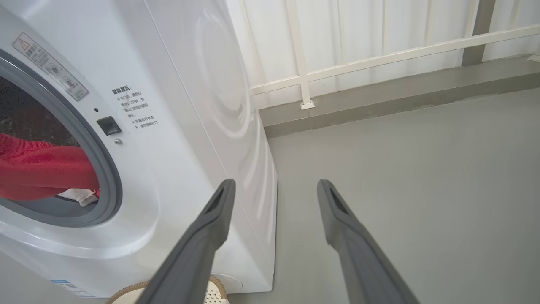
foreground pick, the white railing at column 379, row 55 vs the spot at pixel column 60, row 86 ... The spot at pixel column 60, row 86.
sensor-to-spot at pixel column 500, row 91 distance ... 82.0 centimeters.
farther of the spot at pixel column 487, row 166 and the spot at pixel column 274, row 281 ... The spot at pixel column 487, row 166.
